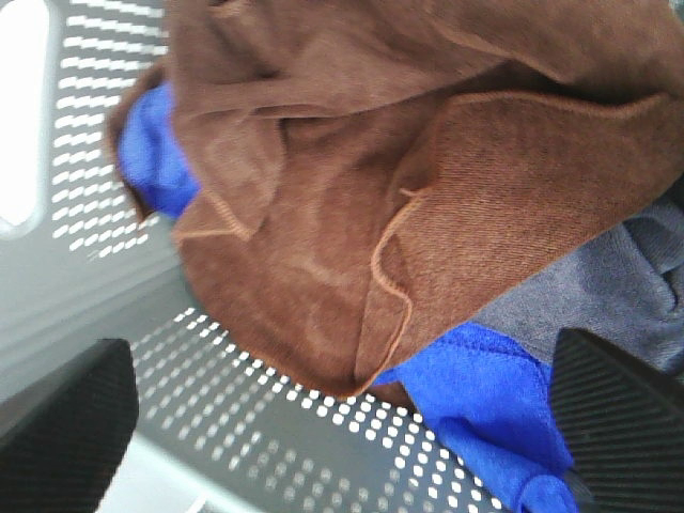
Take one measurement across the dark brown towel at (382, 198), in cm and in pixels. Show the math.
Actual size ≈ 24.5 cm
Endpoints: (196, 198), (655, 198)
Size in pixels = 655 − 196 = 459 px
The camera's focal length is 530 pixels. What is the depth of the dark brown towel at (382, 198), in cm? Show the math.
Depth = focal length × actual size / size in pixels = 530 × 24.5 / 459 = 28.3 cm
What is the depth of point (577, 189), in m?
0.236
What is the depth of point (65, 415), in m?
0.092
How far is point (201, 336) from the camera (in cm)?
33.6
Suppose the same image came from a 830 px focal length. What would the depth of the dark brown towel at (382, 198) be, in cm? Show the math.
Depth = focal length × actual size / size in pixels = 830 × 24.5 / 459 = 44.3 cm
